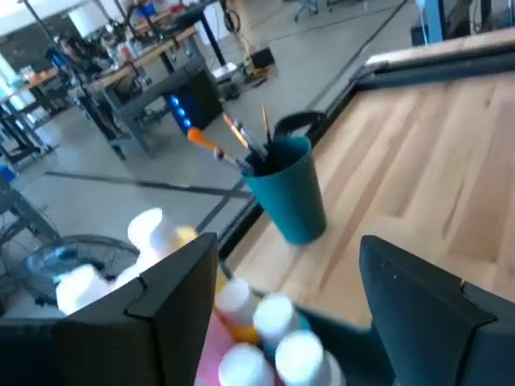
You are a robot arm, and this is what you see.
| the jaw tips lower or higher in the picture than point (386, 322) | Higher. |
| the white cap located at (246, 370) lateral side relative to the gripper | Left. |
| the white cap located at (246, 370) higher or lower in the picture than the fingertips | Lower. |
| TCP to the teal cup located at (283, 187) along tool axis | 23.2 cm. |
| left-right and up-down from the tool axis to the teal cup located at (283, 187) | 1.4 cm right / 5.5 cm down. |
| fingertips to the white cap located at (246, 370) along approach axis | 5.0 cm. |
